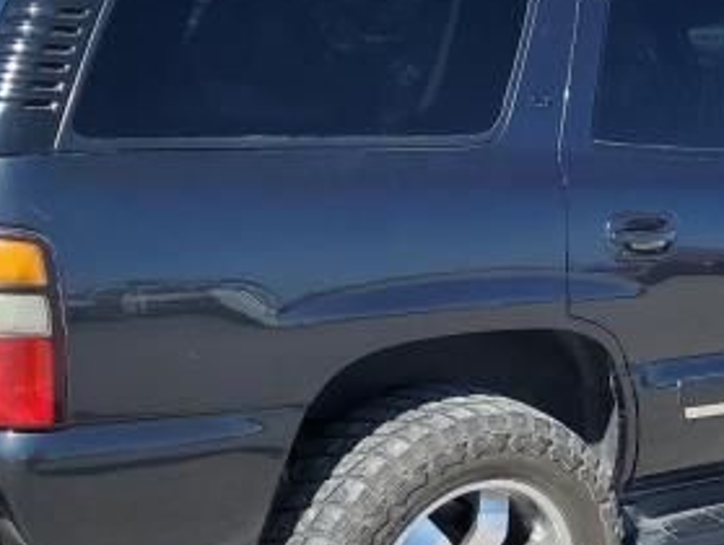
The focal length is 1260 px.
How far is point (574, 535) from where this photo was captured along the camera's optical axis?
113 inches

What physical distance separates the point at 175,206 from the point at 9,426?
50 centimetres

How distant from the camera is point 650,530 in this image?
3076mm

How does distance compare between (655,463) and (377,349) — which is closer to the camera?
(377,349)

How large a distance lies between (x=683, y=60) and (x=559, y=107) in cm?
47

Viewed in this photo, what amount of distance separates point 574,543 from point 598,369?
16.8 inches

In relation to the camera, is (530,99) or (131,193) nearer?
(131,193)

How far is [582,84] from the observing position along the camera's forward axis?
2916 mm

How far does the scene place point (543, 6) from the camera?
291 cm

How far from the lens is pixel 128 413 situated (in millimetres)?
2415

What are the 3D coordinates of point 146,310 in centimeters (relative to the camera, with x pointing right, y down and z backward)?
(-39, 7, -239)

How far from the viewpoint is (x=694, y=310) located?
9.82ft

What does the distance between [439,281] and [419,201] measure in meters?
0.17

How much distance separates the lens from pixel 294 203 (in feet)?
8.23

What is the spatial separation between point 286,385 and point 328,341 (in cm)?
12

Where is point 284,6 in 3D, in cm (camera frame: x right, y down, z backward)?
(-15, -53, -262)

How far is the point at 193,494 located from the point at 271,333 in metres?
0.35

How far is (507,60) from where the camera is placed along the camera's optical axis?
285 centimetres

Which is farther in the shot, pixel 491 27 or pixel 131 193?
pixel 491 27

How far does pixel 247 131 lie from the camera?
2537mm

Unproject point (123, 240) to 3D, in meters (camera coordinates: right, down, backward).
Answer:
(-0.43, -0.06, -2.37)
